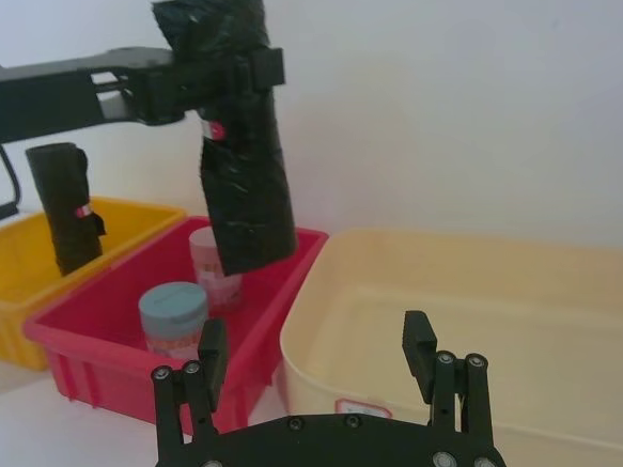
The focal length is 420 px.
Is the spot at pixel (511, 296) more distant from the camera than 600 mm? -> no
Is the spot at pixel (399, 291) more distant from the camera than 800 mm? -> no
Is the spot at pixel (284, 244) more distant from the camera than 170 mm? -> yes
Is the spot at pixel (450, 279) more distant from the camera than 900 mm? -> no
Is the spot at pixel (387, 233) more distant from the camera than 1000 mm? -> no
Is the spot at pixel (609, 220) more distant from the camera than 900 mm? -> no
